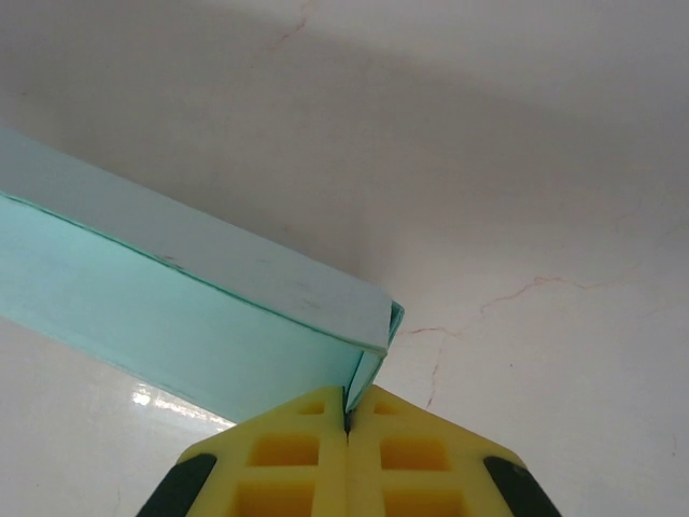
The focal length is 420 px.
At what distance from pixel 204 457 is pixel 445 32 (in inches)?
7.87

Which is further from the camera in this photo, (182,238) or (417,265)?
(417,265)

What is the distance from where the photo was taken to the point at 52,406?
0.705 ft

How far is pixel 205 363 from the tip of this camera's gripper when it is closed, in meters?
0.034

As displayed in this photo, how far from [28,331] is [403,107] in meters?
0.218

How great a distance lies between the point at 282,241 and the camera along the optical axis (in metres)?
0.203

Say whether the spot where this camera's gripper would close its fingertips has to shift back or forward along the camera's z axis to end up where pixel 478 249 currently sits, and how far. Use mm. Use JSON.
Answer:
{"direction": "forward", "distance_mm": 102}

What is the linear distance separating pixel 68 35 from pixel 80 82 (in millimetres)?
24

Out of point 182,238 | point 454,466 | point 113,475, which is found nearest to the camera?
point 454,466

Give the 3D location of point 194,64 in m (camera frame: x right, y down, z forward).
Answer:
(-0.072, -0.094, 0.204)

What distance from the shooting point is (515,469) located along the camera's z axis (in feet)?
0.197

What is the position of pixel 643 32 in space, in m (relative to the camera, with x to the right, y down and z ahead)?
(0.135, -0.101, 0.188)

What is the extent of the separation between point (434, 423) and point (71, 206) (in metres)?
0.089

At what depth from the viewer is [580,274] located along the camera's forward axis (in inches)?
7.61

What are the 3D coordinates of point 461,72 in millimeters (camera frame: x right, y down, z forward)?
(55, -86, 195)

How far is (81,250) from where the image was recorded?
0.297ft

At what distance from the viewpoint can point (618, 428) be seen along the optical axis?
0.194 metres

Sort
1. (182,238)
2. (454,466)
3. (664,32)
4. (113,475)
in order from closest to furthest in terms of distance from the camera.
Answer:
1. (454,466)
2. (182,238)
3. (664,32)
4. (113,475)

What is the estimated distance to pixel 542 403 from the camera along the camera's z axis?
19.6cm

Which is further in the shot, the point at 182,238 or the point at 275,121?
the point at 275,121

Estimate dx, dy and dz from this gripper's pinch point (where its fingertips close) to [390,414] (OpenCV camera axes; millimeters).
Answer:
(8, -4, -15)

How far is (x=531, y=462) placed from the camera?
198mm

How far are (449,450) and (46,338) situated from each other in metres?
0.224

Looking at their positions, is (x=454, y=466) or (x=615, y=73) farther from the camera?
(x=615, y=73)

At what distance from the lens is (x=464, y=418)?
0.199 m

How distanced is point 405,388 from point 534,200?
10.6cm

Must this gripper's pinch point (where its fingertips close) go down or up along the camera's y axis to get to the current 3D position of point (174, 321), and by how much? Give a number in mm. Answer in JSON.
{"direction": "up", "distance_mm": 20}
